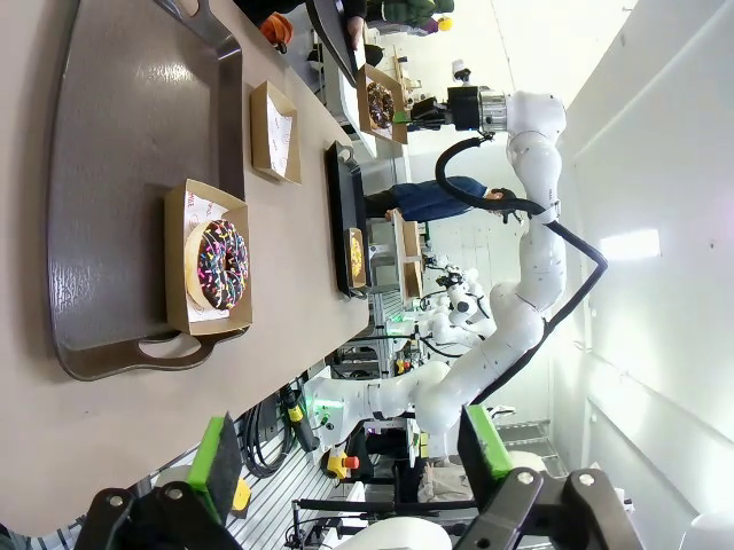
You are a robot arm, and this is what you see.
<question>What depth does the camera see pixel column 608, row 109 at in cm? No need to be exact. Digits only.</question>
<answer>268</answer>
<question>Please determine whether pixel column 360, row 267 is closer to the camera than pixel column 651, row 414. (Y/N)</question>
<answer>Y.</answer>
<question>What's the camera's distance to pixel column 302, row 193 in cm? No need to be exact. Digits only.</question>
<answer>80</answer>
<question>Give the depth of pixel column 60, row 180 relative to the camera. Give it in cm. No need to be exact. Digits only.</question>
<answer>24</answer>
